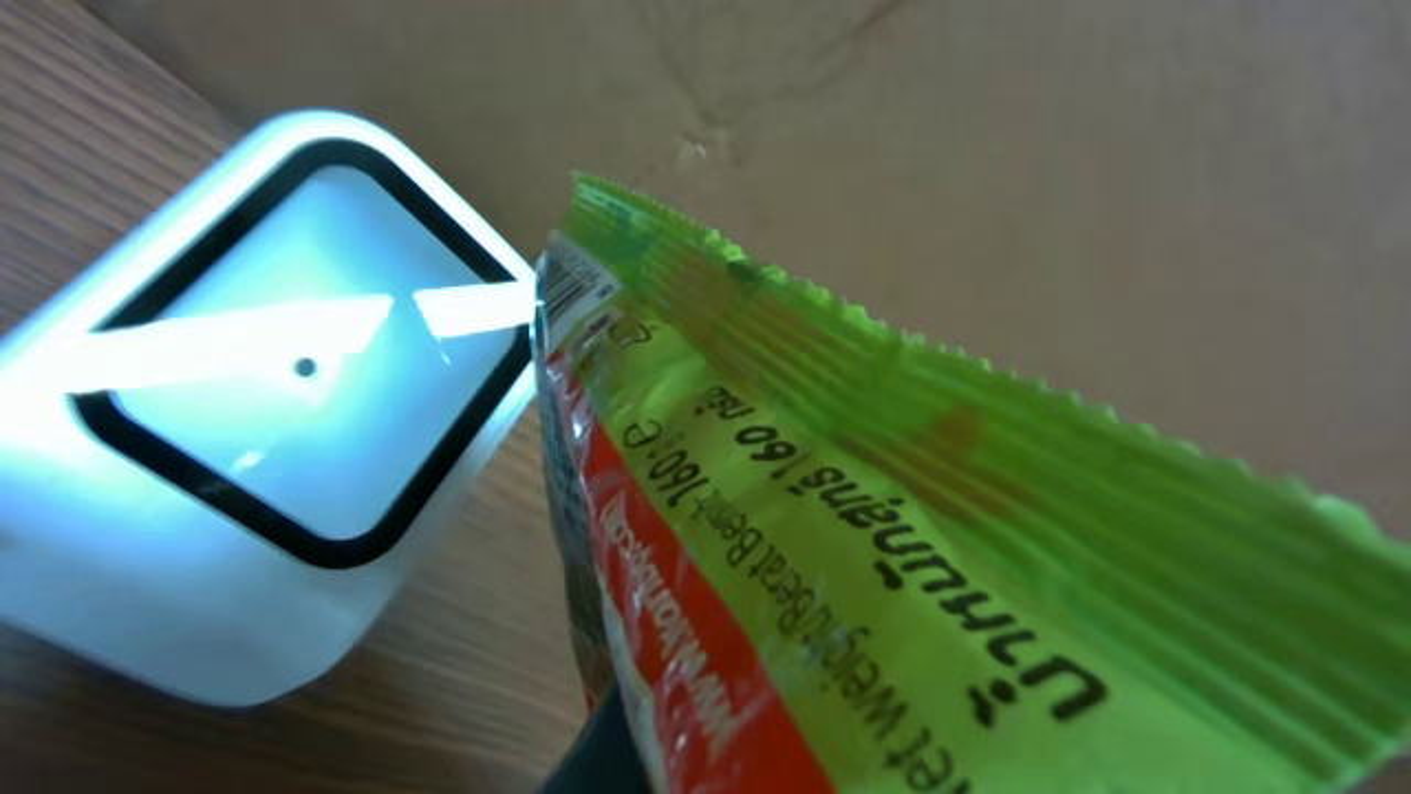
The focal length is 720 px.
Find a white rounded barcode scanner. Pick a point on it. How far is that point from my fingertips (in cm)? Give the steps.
Where the fingertips would meet: at (697, 657), depth ~ 9.5 cm
White rounded barcode scanner: at (267, 384), depth ~ 15.4 cm
Forward = object depth - fingertip depth = 15.4 - 9.5 = 5.9 cm
Right of the fingertips ~ -9.3 cm
Down from the fingertips ~ -3.7 cm
Straight-line distance = sqrt(forward**2 + right**2 + down**2) = sqrt(5.9**2 + (-9.3)**2 + (-3.7)**2) = 11.6 cm
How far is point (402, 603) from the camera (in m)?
0.231
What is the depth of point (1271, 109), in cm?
19.8
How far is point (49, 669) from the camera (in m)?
0.165
